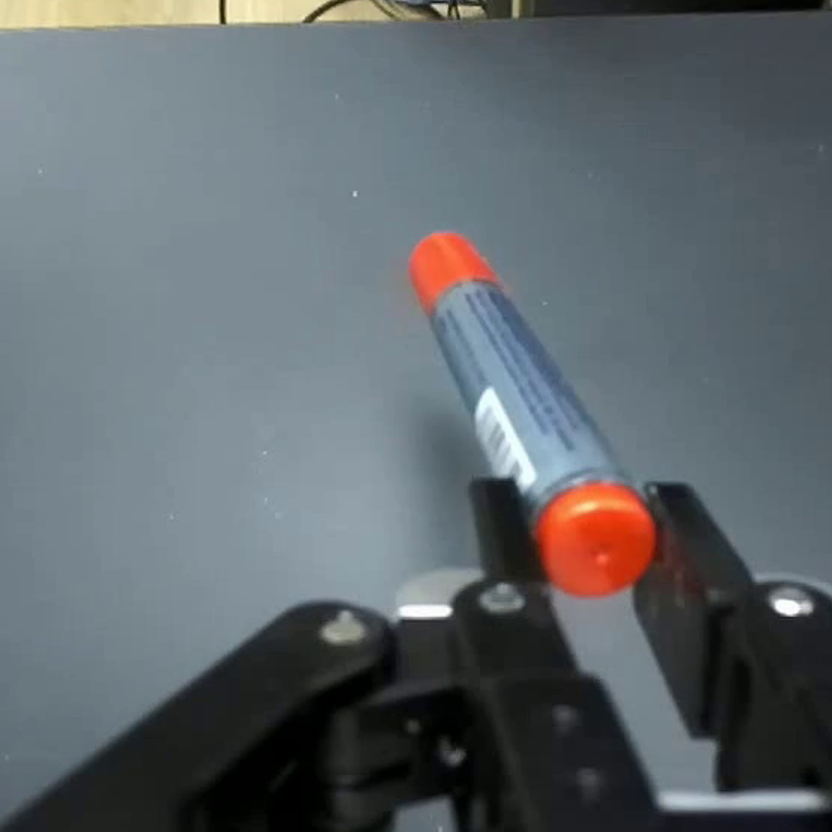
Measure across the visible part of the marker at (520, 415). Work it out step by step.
Real span ≈ 1.7 cm
Endpoints: (479, 437), (571, 390)
Span in pixels = √((571 - 479)² + (437 - 390)²) = 103 px
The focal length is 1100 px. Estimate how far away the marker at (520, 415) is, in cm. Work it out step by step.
Depth = focal length × real span / span in pixels = 1100 × 1.7 / 103 = 18.2 cm
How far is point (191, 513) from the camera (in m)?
0.328
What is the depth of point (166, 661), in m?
0.316
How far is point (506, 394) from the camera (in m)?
0.188
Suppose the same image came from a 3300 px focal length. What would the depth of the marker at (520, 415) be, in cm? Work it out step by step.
Depth = focal length × real span / span in pixels = 3300 × 1.7 / 103 = 54.5 cm
